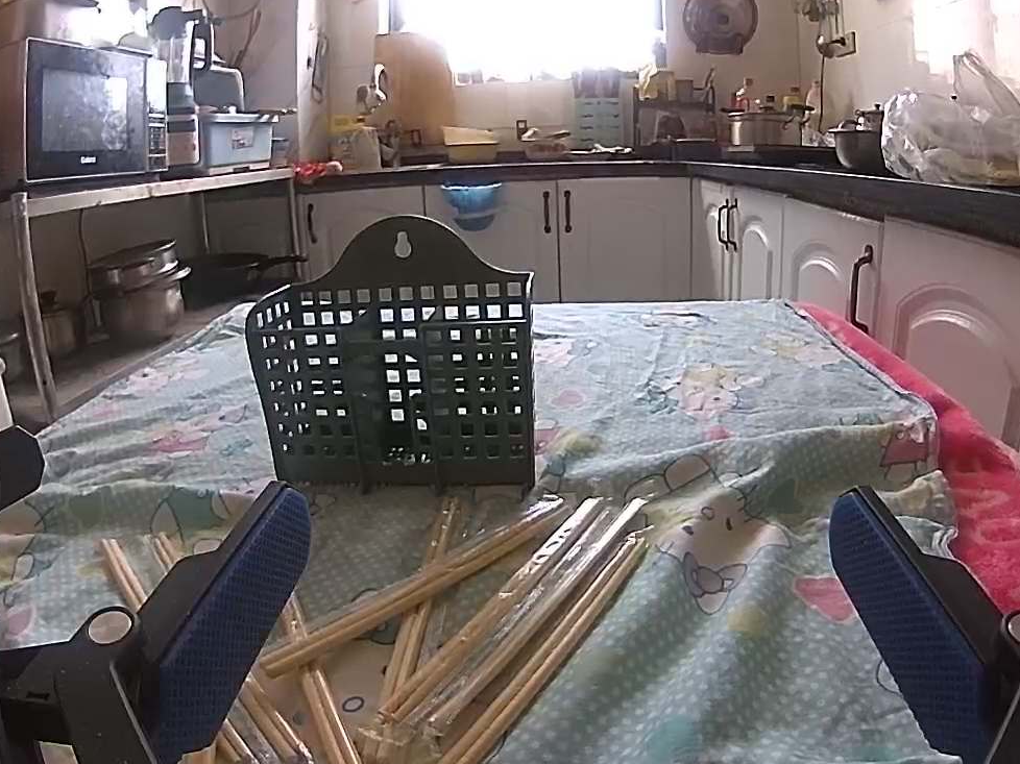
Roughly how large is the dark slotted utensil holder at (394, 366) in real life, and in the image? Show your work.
True size ≈ 17.4 cm
Edges: (388, 219), (390, 483)
Apparent size = √((390 − 388)² + (483 − 219)²) = 264 px
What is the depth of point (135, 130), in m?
1.092
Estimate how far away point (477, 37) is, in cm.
242.0
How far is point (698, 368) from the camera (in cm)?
58.8
